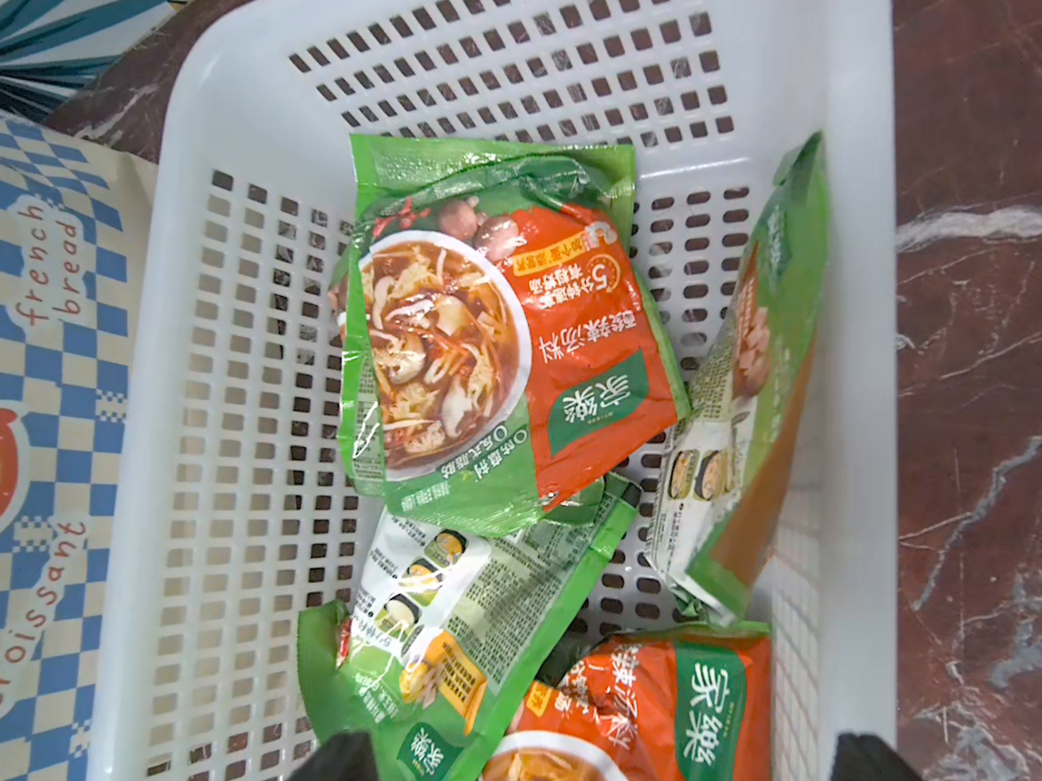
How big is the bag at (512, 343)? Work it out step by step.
Actual size ≈ 15.2 cm
Edge pixels: (505, 534), (520, 145)
Apparent size = √((520 − 505)² + (534 − 145)²) = 389 px
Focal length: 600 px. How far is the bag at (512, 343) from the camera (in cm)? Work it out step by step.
Distance from the camera = focal length × actual size ÷ apparent size = 600 × 15.2 ÷ 389 = 23.4 cm
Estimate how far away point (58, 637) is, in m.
0.22
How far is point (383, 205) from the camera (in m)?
0.26
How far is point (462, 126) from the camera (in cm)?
25.5
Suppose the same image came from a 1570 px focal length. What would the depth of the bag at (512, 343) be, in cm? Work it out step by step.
Distance from the camera = focal length × actual size ÷ apparent size = 1570 × 15.2 ÷ 389 = 61.3 cm
